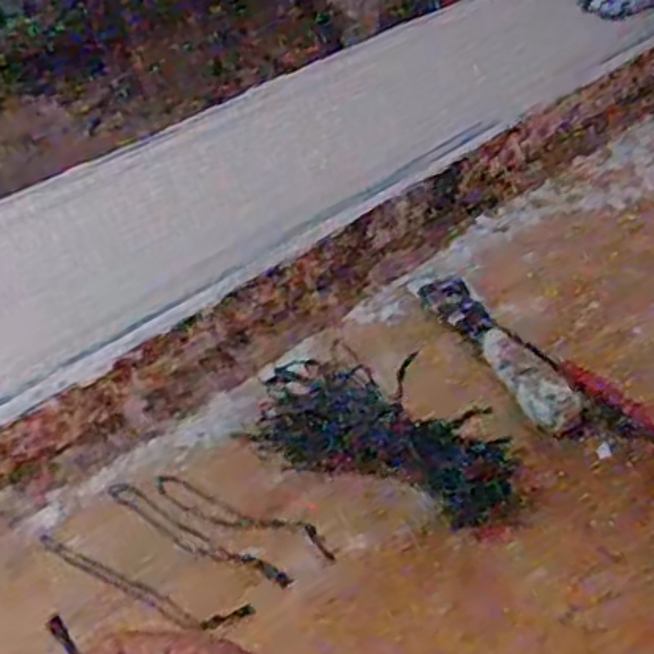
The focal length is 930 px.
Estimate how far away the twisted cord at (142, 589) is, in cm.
47.5
